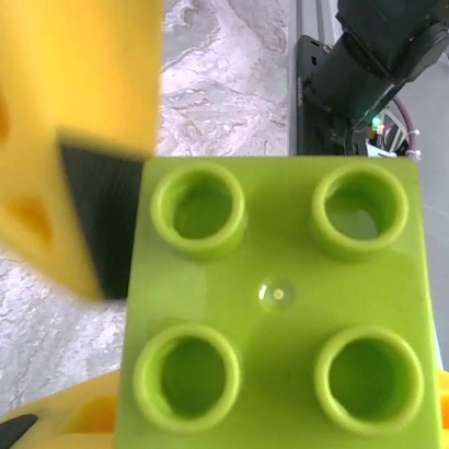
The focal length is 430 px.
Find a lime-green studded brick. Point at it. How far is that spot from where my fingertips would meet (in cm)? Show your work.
Where the fingertips would meet: pixel (277, 373), depth ≈ 9.3 cm
Lime-green studded brick: pixel (279, 337), depth ≈ 4.3 cm
Ahead = object depth − fingertip depth = 4.3 − 9.3 = -5.0 cm
Right of the fingertips ≈ 0.0 cm
Down from the fingertips ≈ -2.2 cm
Straight-line distance = √(ahead² + right² + down²) = √((-5.0)² + 0.0² + (-2.2)²) = 5.5 cm
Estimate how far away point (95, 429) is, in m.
0.062
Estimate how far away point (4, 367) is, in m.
0.180
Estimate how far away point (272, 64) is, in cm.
41.8
